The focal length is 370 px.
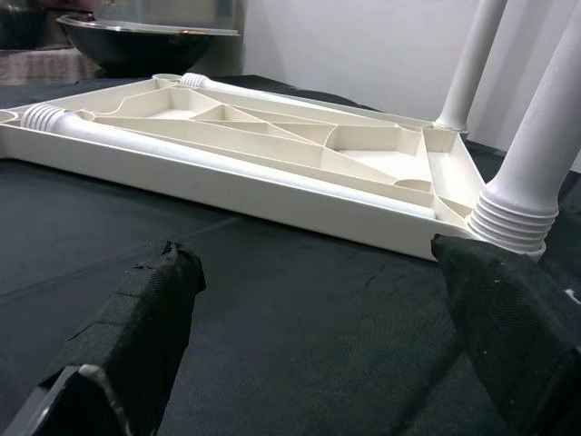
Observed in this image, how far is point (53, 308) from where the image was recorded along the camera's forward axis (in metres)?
0.211

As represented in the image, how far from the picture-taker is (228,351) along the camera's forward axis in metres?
0.196

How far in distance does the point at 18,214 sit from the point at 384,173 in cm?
30.8

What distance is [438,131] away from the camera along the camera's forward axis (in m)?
0.528

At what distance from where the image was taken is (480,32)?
0.514 m

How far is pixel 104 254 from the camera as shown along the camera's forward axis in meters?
0.260

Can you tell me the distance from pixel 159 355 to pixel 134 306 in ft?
0.042

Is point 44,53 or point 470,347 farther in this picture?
point 44,53

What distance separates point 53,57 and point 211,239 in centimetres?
102.2

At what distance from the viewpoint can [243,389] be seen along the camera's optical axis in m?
0.178

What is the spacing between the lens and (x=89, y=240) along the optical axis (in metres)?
0.273

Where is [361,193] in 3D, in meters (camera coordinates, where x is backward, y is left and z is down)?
(-0.310, -0.051, -0.020)

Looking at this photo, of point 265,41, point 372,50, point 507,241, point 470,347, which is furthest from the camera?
point 265,41

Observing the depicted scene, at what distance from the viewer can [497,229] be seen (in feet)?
0.854

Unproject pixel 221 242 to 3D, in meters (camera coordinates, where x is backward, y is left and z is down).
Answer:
(-0.286, 0.061, 0.020)

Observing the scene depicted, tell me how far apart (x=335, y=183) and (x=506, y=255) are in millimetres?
249

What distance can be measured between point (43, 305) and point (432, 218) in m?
0.268

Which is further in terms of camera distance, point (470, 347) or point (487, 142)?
point (487, 142)

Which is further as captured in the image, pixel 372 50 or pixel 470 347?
pixel 372 50

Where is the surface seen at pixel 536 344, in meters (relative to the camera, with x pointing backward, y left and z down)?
(-0.065, -0.041, 0.022)

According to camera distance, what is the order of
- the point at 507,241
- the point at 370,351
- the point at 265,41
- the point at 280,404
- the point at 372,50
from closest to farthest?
1. the point at 280,404
2. the point at 370,351
3. the point at 507,241
4. the point at 372,50
5. the point at 265,41

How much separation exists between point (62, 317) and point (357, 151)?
39.2 cm

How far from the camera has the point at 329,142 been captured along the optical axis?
1.510 feet
